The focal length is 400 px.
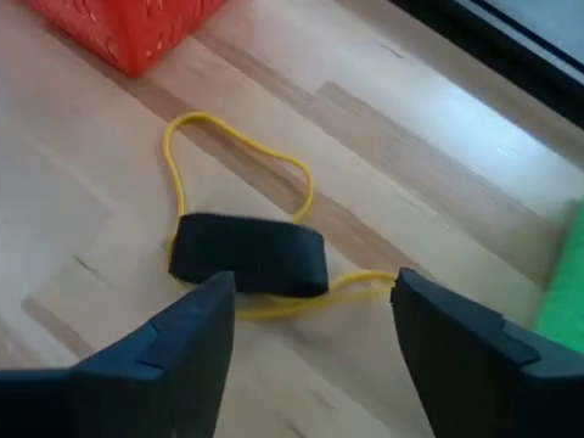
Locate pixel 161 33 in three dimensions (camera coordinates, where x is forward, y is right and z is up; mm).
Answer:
(166, -56, 79)

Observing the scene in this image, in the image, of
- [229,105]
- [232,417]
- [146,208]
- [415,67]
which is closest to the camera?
[232,417]

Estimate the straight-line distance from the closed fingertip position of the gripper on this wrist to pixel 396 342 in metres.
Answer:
0.064

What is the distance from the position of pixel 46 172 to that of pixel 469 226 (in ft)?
0.594

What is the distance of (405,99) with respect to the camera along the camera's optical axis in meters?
0.200

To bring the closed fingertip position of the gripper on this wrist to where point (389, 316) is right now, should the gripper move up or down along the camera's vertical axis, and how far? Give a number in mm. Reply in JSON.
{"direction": "down", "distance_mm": 21}

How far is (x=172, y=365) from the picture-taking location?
0.193 ft

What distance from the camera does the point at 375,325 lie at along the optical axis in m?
0.157

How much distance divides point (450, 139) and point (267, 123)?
91 millimetres

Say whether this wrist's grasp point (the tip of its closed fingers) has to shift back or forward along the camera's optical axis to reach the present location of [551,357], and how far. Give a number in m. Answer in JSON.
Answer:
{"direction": "back", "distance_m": 0.047}

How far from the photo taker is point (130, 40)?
0.495 ft

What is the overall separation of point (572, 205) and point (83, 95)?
23.5 centimetres

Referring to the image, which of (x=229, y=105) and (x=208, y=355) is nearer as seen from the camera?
(x=208, y=355)

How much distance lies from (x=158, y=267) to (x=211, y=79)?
0.299ft

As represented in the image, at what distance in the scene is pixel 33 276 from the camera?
14.0 centimetres

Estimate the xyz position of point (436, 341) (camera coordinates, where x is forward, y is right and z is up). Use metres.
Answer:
(0.081, 0.029, -0.025)

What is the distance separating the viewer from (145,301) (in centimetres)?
14.4

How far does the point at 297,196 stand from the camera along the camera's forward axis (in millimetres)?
170

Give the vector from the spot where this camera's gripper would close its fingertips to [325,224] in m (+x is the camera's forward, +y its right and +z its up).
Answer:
(0.058, 0.006, 0.016)

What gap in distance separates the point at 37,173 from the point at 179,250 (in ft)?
0.225

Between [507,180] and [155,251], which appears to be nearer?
[155,251]

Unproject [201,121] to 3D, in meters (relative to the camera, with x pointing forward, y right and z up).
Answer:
(0.175, -0.040, 0.044)

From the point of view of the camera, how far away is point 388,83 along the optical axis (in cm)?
20.2

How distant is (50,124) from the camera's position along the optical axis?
162 mm

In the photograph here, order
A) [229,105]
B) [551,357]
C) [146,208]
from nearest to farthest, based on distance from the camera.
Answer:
[551,357] < [146,208] < [229,105]

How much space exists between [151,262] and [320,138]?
9.2 cm

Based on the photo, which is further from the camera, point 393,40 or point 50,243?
point 393,40
